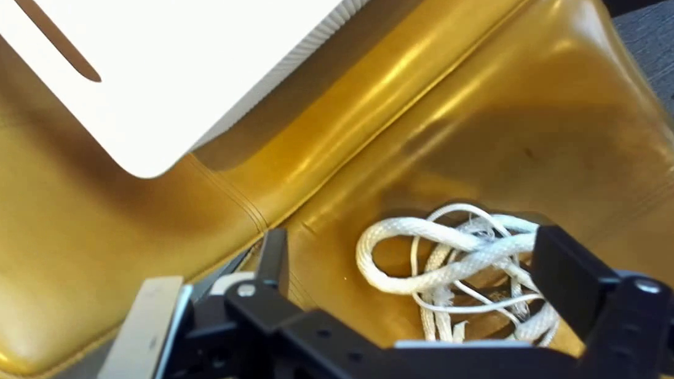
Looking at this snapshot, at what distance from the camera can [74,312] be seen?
27.6 cm

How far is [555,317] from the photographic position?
481 millimetres

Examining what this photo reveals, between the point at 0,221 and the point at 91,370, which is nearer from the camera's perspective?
the point at 0,221

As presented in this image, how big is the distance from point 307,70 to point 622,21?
99.4 centimetres

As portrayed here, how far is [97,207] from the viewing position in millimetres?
354

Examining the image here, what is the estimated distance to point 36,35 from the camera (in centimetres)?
33.3

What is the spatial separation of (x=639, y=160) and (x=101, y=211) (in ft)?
1.608

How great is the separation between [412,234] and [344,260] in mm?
82

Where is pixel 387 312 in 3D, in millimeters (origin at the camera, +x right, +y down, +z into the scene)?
(57, 138, 503)

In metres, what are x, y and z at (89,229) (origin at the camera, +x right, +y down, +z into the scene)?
(-0.183, 0.029, 0.332)

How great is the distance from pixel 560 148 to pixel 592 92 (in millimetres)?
58

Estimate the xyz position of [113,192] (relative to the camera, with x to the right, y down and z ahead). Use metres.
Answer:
(-0.188, 0.003, 0.376)

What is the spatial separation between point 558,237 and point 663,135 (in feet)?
1.252

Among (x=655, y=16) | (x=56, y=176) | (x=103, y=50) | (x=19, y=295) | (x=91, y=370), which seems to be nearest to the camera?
(x=19, y=295)

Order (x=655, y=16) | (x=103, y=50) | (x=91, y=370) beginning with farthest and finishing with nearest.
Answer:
(x=655, y=16) → (x=91, y=370) → (x=103, y=50)

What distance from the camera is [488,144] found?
0.455m

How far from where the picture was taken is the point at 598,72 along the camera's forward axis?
16.78 inches

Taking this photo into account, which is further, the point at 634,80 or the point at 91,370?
the point at 91,370

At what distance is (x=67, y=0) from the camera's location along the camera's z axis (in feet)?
1.328

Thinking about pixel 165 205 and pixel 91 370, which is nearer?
pixel 165 205

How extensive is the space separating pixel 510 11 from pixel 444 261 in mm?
253

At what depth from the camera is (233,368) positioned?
111 millimetres

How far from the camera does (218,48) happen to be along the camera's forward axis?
1.366 ft
